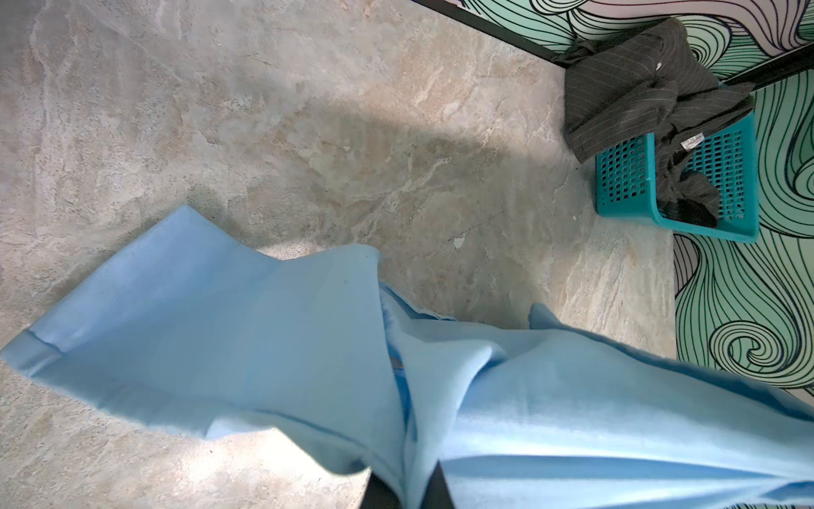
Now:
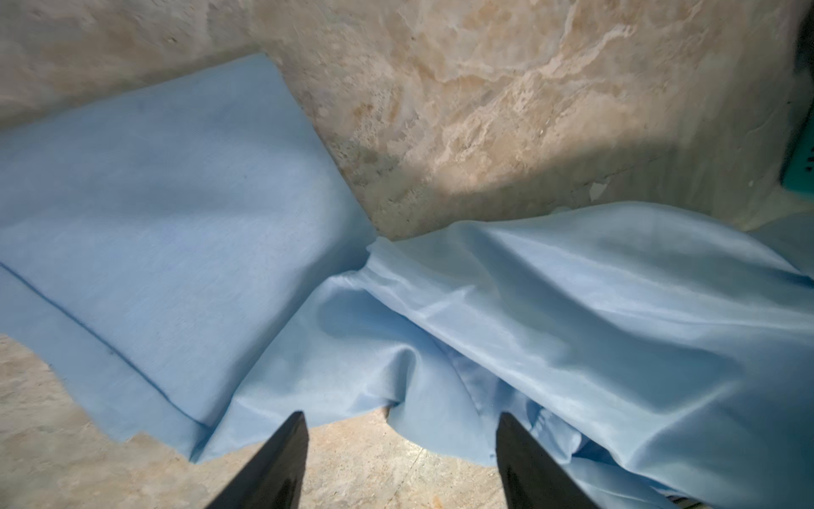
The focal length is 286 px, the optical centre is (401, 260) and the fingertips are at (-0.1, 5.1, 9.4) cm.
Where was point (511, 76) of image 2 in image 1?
[384, 195]
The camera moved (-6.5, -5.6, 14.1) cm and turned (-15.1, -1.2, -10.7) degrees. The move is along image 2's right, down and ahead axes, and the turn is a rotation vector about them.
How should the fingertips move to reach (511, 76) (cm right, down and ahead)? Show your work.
In image 1: (384, 195)
Lens distortion: small
With the camera's turn undone = (384, 195) rotated by (15.1, 1.2, 10.7) degrees = (410, 107)
Shift in x = 410 - 511 = -101 px
Pixels from centre = 410 - 401 = 9 px
Depth = (focal length * move right - pixels from centre * move ahead) / shift = (286 * (-6.5) - 9 * 14.1) / (-101) = (-1859 - 126.9) / (-101) = -1985.9 / (-101) = 19.7 cm
Right of the camera ≈ 7.6 cm
Down from the camera ≈ -11.9 cm
Offset = (right, down, depth) - fingertips = (7.6, -11.9, 19.7) - (-0.1, 5.1, 9.4) = (7.7, -17.0, 10.3) cm
Between the fingers? no
